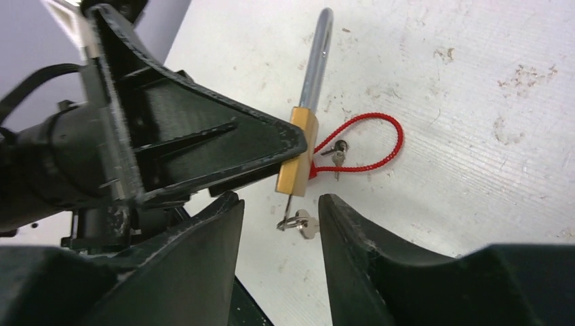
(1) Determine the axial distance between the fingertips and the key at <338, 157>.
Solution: 134 mm
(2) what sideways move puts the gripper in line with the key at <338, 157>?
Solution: Right 63 mm
